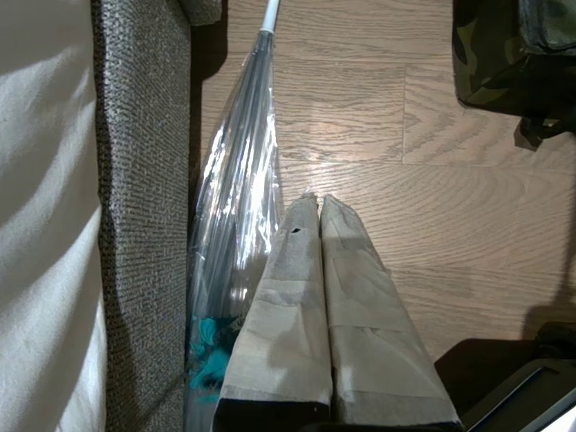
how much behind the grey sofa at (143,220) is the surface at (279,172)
Approx. 0.273 m.

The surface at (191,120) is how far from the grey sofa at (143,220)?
Approx. 0.309 m.

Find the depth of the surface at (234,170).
Approx. 0.561 m.

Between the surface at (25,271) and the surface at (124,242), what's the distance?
Approx. 0.104 m.

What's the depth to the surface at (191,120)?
Approx. 0.603 m.

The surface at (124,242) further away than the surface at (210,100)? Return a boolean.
False

